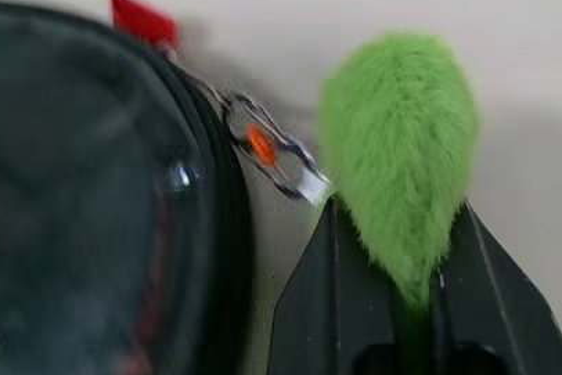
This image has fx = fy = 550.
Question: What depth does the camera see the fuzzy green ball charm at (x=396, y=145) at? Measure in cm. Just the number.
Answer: 7.1

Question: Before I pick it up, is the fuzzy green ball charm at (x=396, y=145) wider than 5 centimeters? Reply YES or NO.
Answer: NO

